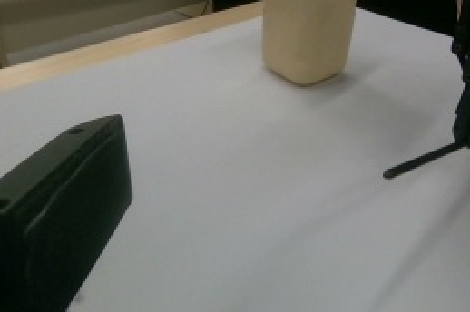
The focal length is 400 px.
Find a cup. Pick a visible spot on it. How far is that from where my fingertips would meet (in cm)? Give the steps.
Where the fingertips would meet: pixel (309, 129), depth ≈ 11.4 cm
Cup: pixel (309, 22), depth ≈ 39.8 cm
Forward = object depth - fingertip depth = 39.8 - 11.4 = 28.4 cm
Right of the fingertips ≈ 2.4 cm
Down from the fingertips ≈ -8.9 cm
Distance = sqrt(forward^2 + right^2 + down^2) = sqrt(28.4^2 + 2.4^2 + (-8.9)^2) = 29.9 cm
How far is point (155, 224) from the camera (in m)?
0.267
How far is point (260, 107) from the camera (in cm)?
40.1
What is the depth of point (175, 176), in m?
0.309
